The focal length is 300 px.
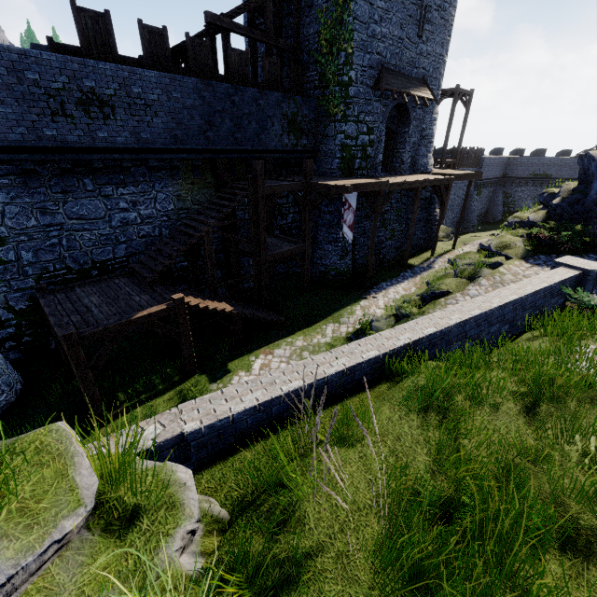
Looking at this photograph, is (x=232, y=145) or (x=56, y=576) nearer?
(x=56, y=576)

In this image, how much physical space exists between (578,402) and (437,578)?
131 inches

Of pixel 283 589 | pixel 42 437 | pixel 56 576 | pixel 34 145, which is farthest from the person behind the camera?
pixel 34 145

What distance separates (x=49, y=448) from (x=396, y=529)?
3.02 meters

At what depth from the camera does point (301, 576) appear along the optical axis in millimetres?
2361

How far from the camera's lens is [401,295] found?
16922 mm

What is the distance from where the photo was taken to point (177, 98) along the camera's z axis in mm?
11992

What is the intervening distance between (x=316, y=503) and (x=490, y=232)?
1654 inches

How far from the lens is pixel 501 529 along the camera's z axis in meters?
2.38

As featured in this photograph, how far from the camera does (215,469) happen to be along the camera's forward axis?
372 cm

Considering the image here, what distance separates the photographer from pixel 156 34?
1162 centimetres

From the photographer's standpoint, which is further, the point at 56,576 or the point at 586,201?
the point at 586,201

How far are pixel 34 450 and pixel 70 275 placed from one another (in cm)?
1182

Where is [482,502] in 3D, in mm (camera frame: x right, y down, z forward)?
(1711, 1892, 2771)

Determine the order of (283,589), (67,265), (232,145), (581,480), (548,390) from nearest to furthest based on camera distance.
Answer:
(283,589) < (581,480) < (548,390) < (67,265) < (232,145)

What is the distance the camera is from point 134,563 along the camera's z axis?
2064mm

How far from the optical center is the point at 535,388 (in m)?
4.04

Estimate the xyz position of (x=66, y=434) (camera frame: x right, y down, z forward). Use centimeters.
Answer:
(-205, 120, 264)

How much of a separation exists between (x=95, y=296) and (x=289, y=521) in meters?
10.2

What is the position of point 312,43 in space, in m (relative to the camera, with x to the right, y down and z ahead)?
(0.74, -14.04, 16.42)

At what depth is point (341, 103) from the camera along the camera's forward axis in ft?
52.7

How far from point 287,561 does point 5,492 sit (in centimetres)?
215

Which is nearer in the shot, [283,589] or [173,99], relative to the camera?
[283,589]
